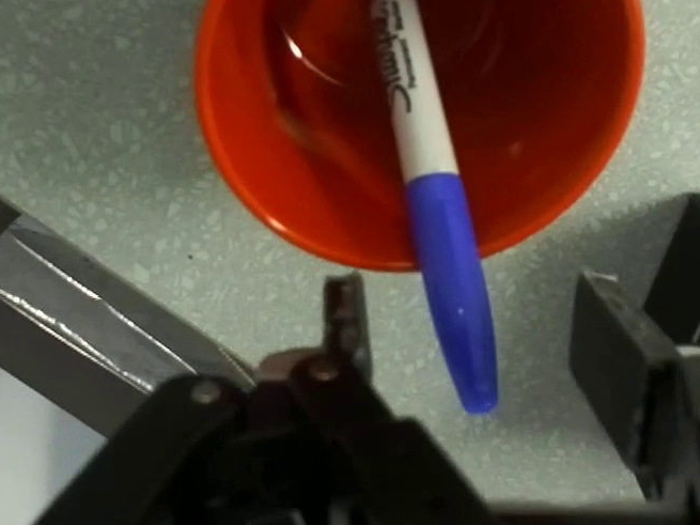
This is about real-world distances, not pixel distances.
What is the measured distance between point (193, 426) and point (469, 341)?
0.228ft

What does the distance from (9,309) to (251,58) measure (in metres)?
0.253

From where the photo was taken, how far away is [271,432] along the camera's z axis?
11.8cm

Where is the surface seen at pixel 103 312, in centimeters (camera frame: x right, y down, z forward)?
(-12.4, 2.5, 39.1)

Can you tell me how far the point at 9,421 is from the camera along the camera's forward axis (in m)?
0.773

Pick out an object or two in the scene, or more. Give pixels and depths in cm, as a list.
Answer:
- pen [452, 269]: 16.4 cm

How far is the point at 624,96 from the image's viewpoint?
6.20 inches

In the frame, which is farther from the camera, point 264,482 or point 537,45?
point 537,45

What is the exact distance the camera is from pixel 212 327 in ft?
0.970

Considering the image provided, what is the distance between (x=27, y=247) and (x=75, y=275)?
26 millimetres

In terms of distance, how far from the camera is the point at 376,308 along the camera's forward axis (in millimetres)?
294

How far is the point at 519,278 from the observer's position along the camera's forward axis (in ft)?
0.952

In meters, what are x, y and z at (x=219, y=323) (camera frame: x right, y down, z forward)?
(-0.049, 0.023, 0.294)

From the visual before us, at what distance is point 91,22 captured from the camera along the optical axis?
0.751 ft

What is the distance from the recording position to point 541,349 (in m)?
0.310

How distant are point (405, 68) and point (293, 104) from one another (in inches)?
1.69

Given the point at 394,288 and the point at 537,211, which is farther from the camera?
the point at 394,288

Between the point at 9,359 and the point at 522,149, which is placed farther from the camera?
the point at 9,359
